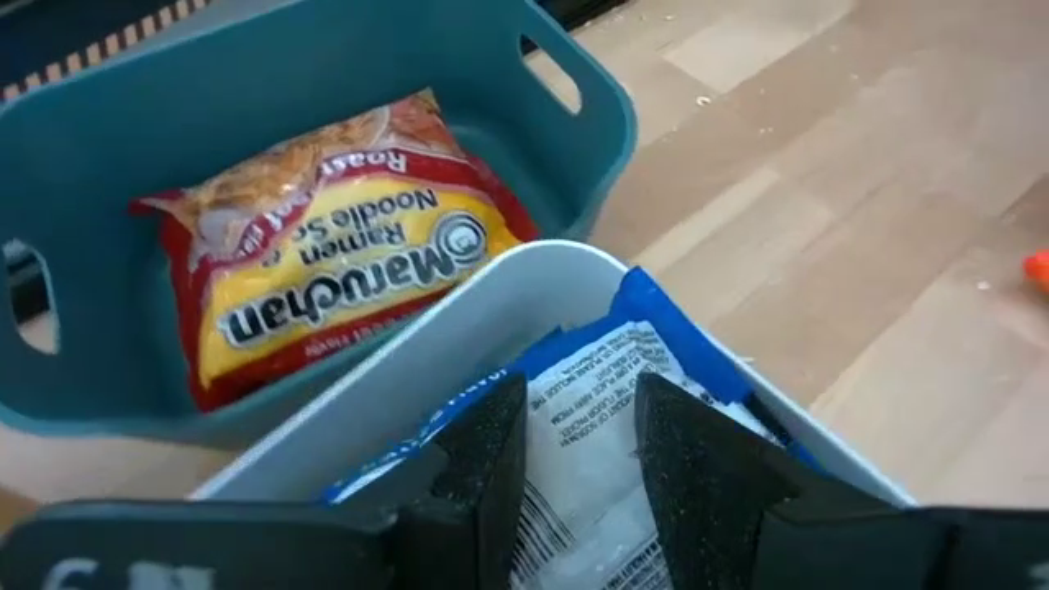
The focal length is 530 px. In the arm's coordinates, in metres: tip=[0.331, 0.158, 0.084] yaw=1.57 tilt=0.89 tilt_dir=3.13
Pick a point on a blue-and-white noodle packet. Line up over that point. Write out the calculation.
Blue-and-white noodle packet: pixel (607, 394)
Spot straight below the gripper: (578, 393)
Gap right in the image ≈ 0.006 m
Gap up in the image ≈ -0.001 m
Image right, in the arm's axes = (cos(yaw), sin(yaw)) = (cos(1.57), sin(1.57)) = (0.001, 1.000)
Image up, in the arm's axes = (-sin(yaw), cos(yaw)) = (-1.000, 0.001)
Move = gap right × image right + gap up × image up = 0.006 × (0.001, 1.000) + (-0.001) × (-1.000, 0.001) = (0.001, 0.006) m
Target = tip + move = (0.331, 0.158) + (0.001, 0.006) = (0.332, 0.164) m
Distance to move = √(0.001² + 0.006²) = 0.006 m
Lined up to begin with (within 0.02 m)? 0.006 < 0.02, so yes
